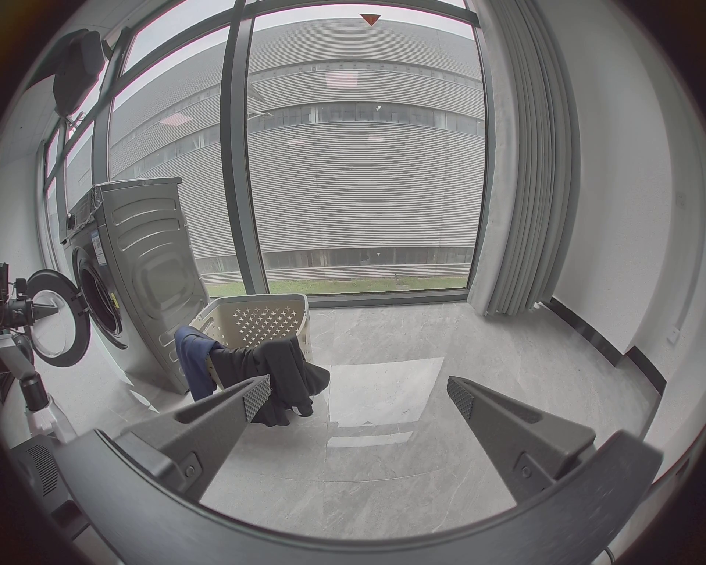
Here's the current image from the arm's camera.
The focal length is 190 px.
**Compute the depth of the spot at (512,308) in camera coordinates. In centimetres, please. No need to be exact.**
97

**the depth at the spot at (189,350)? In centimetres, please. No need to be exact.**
39

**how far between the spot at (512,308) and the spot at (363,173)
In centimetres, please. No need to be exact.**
120

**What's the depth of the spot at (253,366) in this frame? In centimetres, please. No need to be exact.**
43

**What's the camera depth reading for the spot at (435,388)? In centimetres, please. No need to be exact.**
65

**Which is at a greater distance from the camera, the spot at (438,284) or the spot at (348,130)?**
spot at (438,284)

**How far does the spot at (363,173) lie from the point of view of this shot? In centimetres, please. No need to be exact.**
96

